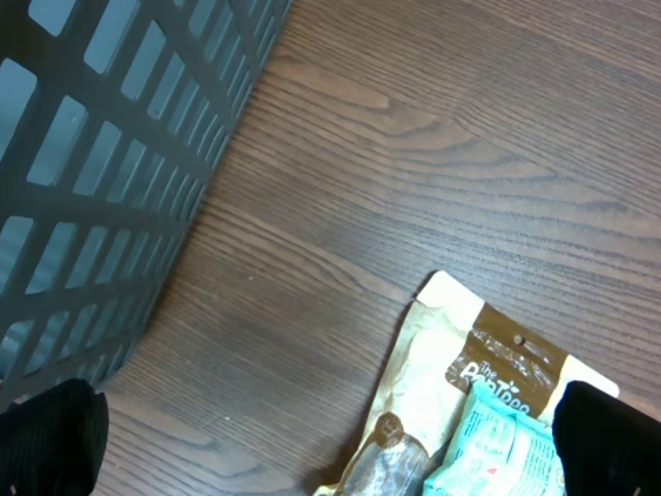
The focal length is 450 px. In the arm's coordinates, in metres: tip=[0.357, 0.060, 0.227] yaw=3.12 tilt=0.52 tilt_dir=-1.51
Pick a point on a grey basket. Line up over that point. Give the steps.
Grey basket: at (39, 188)
Spot straight below the gripper: (327, 314)
Offset right in the picture ≈ -0.086 m
Offset up in the picture ≈ 0.054 m
Picture right, in the arm's axes = (cos(yaw), sin(yaw)) = (cos(3.12), sin(3.12)) = (-1.000, 0.022)
Picture up, in the arm's axes = (-sin(yaw), cos(yaw)) = (-0.022, -1.000)
Move = offset right * picture right + offset up * picture up = -0.086 * (-1.000, 0.022) + 0.054 * (-0.022, -1.000) = (0.085, -0.056) m
Target = tip + move = (0.357, 0.060) + (0.085, -0.056) = (0.442, 0.004) m
Length of the move = sqrt(0.085^2 + (-0.056)^2) = 0.102 m
Already lined up (within 0.02 m)? 0.102 >= 0.02, so no
